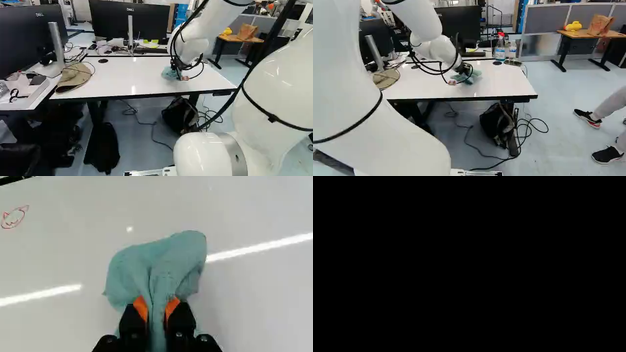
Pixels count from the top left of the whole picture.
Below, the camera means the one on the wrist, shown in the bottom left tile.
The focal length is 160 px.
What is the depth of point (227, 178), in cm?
38.6
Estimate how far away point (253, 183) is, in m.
0.372
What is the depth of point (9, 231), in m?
0.381
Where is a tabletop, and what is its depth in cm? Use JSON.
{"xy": [69, 258], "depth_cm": 33.3}
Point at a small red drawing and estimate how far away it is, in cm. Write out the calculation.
Location: (14, 218)
Opposite edges: (1, 222), (25, 214)
Span in pixels = √((25 - 1)² + (222 - 214)²) = 25 px
Physical span ≈ 6.5 cm
Depth = focal length × physical span / span in pixels = 160 × 6.5 / 25 = 41.6 cm
